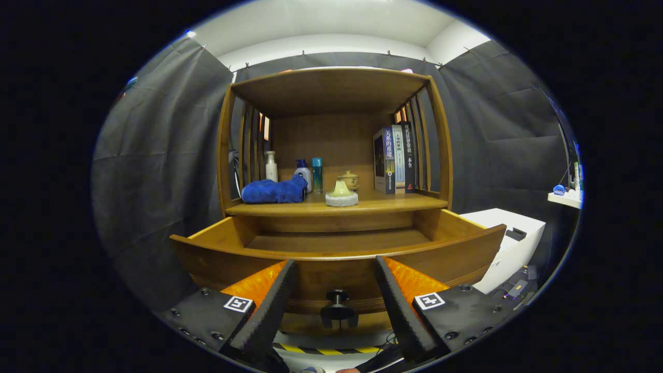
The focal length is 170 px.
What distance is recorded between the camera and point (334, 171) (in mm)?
729

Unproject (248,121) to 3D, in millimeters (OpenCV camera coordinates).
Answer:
(-312, -274, 491)

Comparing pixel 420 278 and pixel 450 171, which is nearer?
pixel 420 278

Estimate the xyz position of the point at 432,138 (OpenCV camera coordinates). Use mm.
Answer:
(648, -386, 934)

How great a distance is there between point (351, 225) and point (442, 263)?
0.392m

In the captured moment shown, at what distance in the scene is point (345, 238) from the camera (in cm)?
47.9

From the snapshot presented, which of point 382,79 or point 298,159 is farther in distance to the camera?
point 298,159

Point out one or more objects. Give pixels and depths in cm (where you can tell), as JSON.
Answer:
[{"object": "blue cloth", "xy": [274, 190], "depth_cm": 43.6}, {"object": "white bottle", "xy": [271, 166], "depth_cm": 63.4}, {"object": "drawer knob", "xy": [338, 307]}, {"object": "bench", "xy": [321, 209], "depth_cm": 38.3}, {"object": "lidded jar", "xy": [350, 180], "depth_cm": 64.2}]

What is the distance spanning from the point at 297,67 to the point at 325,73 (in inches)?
43.06

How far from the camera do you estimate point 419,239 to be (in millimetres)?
418

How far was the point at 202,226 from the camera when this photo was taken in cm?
74.8

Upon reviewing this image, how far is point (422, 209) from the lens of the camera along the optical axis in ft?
1.146

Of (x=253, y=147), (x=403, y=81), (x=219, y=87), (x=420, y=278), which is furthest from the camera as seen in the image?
(x=219, y=87)

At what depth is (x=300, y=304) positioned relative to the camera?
153 millimetres

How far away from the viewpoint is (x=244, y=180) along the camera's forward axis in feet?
1.547

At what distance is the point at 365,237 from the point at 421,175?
288mm

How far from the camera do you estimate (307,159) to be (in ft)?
2.384

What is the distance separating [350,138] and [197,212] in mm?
992
